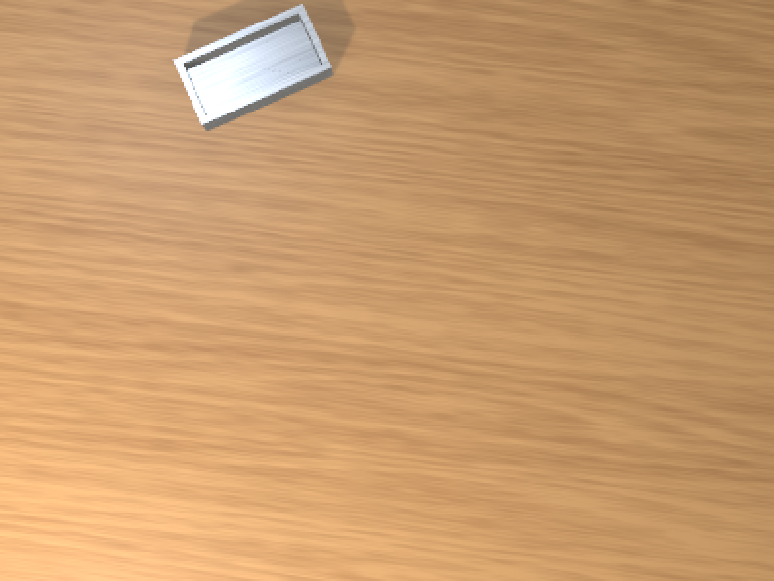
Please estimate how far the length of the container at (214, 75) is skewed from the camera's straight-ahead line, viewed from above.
64°
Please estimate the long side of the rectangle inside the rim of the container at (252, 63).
9.4 cm
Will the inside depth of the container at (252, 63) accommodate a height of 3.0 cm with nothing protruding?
No
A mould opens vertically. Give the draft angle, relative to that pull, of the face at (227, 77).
90°
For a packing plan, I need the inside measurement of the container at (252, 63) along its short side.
4.3 cm
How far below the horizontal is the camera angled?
85°
